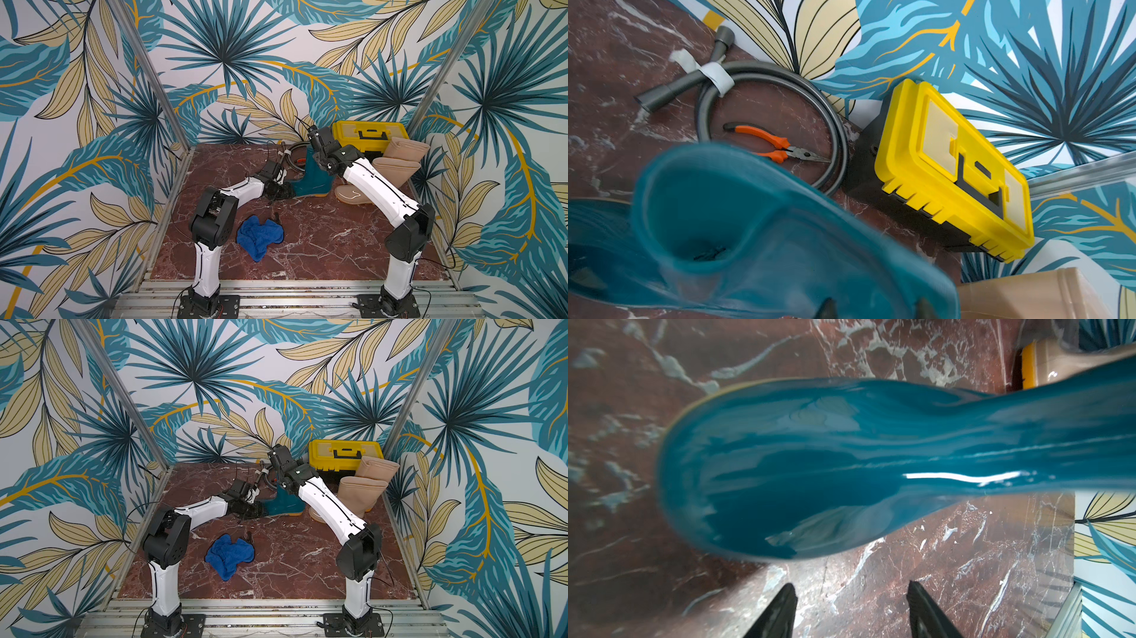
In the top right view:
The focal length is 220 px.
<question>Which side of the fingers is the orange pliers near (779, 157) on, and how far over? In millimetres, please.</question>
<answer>left: 150</answer>
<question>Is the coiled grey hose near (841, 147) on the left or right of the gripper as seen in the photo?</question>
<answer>left</answer>
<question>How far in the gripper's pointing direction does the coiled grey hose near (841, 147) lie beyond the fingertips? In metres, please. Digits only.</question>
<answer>0.349</answer>
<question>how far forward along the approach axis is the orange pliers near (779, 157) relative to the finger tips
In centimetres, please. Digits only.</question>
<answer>26.1</answer>
